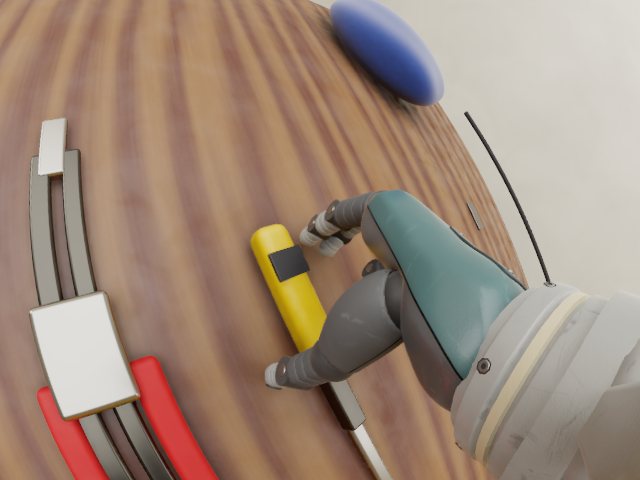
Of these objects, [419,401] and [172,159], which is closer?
[172,159]

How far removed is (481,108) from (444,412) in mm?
1391

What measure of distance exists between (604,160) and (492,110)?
0.59 meters

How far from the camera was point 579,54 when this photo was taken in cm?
72.9

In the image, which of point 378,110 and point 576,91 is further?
point 576,91

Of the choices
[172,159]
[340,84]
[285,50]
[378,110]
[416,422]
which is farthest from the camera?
[378,110]

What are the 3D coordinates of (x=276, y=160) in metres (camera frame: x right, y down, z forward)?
(-0.038, -0.070, 0.250)

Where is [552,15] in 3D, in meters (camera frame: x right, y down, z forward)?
(1.070, -1.033, 0.746)

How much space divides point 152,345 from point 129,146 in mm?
137

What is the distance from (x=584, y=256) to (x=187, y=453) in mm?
1499

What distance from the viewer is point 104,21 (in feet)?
0.60

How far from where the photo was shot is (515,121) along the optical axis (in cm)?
106.4

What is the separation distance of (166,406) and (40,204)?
0.14 meters

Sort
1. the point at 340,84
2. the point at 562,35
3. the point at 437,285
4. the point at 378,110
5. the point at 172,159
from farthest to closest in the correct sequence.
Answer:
1. the point at 562,35
2. the point at 378,110
3. the point at 340,84
4. the point at 172,159
5. the point at 437,285

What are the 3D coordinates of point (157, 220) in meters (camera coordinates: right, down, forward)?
(-0.105, -0.013, 0.169)

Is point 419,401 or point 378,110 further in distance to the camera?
point 378,110

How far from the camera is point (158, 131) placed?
7.46 inches

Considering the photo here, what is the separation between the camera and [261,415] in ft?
0.52

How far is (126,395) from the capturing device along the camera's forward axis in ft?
0.35

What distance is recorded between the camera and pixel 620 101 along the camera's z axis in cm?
65.5

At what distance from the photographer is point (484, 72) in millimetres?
1102

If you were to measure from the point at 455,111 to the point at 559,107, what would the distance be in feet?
1.76

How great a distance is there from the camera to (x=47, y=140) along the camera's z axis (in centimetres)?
12.5
